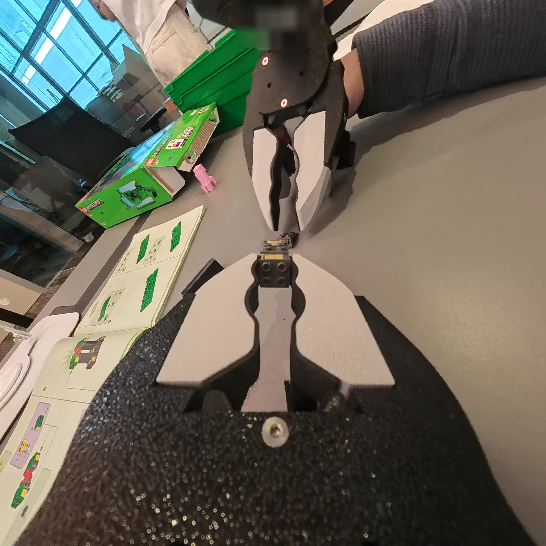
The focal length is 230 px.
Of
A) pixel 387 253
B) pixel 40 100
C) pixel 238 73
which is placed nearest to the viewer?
pixel 387 253

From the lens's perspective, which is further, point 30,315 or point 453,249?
point 30,315

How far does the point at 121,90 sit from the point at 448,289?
4840 mm

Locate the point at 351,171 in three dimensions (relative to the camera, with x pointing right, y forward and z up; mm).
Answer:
(82, 240, 106)

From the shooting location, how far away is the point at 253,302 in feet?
0.35

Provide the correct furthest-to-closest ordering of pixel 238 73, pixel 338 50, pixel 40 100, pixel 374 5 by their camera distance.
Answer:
pixel 40 100 > pixel 374 5 > pixel 238 73 > pixel 338 50

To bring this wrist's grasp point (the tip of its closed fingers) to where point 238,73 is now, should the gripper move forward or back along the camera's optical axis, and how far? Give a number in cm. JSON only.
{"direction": "forward", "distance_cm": 28.0}

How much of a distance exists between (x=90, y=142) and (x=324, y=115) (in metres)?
1.57

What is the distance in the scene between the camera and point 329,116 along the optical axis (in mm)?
175

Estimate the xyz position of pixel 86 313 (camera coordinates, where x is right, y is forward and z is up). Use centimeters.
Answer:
(-27.9, 34.4, -6.0)

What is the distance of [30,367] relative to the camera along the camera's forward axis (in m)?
0.33

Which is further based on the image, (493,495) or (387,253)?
(387,253)

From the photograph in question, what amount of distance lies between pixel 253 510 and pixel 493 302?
14.7cm

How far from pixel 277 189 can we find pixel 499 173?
0.16 m

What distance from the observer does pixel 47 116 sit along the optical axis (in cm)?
113.1

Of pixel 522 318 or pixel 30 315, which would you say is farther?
pixel 30 315

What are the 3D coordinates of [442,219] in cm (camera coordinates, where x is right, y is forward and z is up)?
(11.9, 16.1, 3.7)

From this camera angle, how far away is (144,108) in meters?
3.51

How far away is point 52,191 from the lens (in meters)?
2.74

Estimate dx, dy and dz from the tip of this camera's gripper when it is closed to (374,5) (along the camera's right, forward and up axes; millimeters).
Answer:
(262, 449, 682)

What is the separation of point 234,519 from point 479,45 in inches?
12.44

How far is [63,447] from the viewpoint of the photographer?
0.21 meters

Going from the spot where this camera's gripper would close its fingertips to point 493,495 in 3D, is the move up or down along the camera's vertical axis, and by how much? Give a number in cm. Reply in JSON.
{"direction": "down", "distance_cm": 5.2}

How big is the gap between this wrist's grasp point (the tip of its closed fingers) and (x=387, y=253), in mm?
86

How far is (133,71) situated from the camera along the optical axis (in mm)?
3241

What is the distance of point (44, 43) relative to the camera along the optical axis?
3.47 metres

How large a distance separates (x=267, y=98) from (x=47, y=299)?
3.70m
